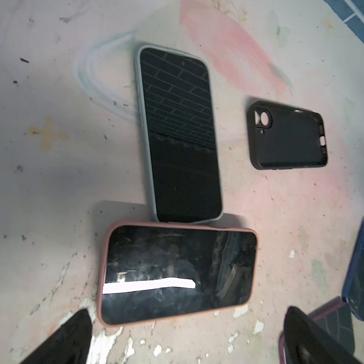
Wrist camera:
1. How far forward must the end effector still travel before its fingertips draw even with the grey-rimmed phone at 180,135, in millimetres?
128 millimetres
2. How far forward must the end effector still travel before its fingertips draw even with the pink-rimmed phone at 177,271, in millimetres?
68 millimetres
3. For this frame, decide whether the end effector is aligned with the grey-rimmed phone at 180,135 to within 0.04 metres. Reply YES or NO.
NO
